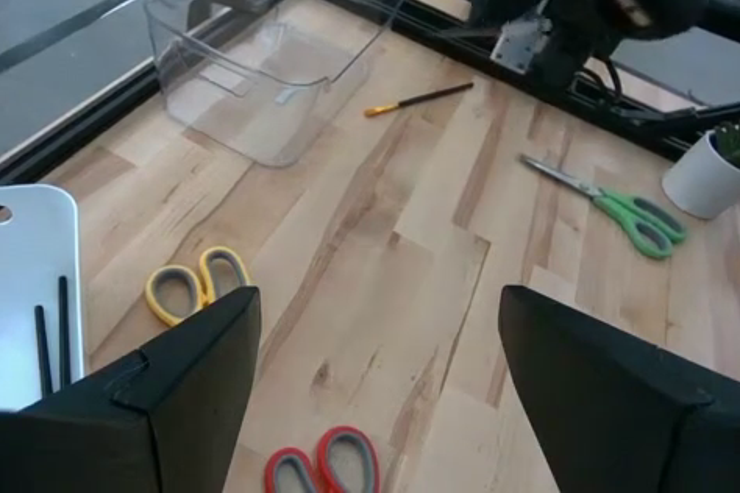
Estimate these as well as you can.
Question: If a vertical line through the gripper splits the frame and I delete the piece lacking the red-handled scissors located at (x=291, y=459), is it the left or right piece that gets deleted?
Answer: right

Question: If you cut the picture in two and binned the half without the yellow scissors located at (x=211, y=284), which half, right or left, did you bin?
Answer: right

Question: In which direction, right or left, would the yellow scissors located at (x=211, y=284) travel across the frame if it were taken away from the middle?
Answer: left

